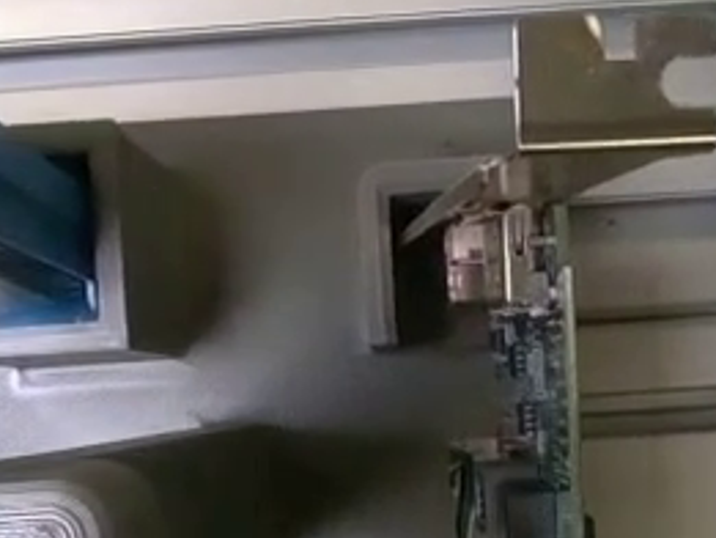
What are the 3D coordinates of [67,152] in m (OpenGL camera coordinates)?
(-0.047, 0.018, -0.185)

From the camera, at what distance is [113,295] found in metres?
0.181

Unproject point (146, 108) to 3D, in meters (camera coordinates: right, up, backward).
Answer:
(-0.043, 0.032, -0.232)

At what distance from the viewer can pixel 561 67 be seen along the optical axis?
0.098 metres

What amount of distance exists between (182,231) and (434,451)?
0.066 metres

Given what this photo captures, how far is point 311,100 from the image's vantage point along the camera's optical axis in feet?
0.751

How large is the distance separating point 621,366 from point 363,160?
0.067 meters

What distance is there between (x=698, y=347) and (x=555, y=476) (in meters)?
0.087

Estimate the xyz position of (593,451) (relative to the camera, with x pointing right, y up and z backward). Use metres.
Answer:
(0.049, -0.037, -0.217)

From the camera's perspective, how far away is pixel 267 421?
0.216m

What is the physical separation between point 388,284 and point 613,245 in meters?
0.065

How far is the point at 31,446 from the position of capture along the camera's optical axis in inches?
8.60

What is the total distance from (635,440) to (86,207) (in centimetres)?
11.5

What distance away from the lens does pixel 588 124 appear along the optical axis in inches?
3.86

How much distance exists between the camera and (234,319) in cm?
21.9

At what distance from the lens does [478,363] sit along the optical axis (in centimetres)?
21.6

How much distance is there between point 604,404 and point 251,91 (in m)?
0.097

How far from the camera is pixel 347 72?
0.230 metres
